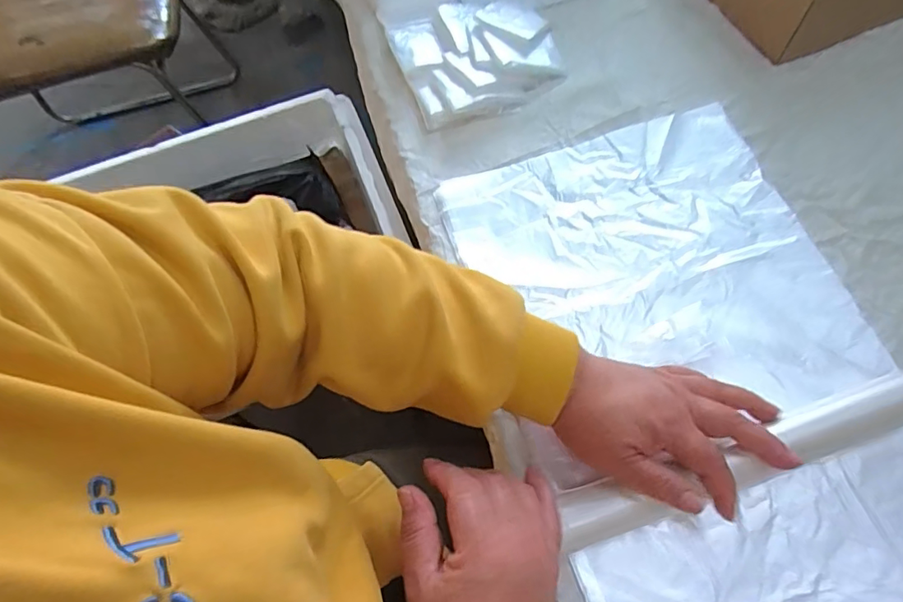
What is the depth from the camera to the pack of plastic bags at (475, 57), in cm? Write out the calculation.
Edges: (405, 80), (551, 32)
Real size across the line of sight: about 16.4 cm
Size in the image = sqrt((551 - 405)^2 + (80 - 32)^2) = 154 px
Focal length: about 520 px
Distance from the camera = focal length * real size / size in the image = 520 * 16.4 / 154 = 55.4 cm
